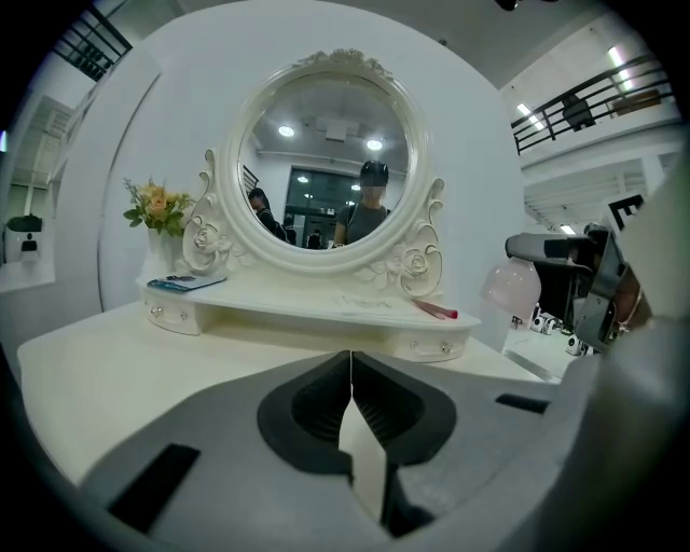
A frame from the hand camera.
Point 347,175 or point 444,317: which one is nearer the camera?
Point 444,317.

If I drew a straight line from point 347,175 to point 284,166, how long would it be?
16.0 centimetres.

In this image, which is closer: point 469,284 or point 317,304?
Point 317,304.

